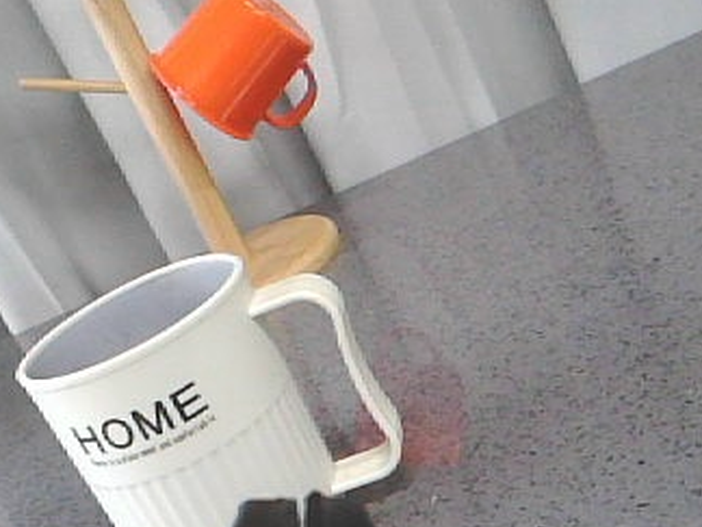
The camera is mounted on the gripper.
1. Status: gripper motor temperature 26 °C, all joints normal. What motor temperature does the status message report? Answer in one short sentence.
The gripper motor temperature is 26 °C.
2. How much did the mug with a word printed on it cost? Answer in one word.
Unknown
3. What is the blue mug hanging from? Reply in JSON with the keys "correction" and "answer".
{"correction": "The hanging mug is orange, not blue.", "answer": "a wooden stand"}
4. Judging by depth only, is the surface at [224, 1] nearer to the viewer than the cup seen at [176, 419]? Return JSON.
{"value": false}
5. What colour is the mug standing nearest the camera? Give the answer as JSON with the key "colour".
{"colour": "white"}
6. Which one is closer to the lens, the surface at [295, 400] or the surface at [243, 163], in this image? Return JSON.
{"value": "surface at [295, 400]"}
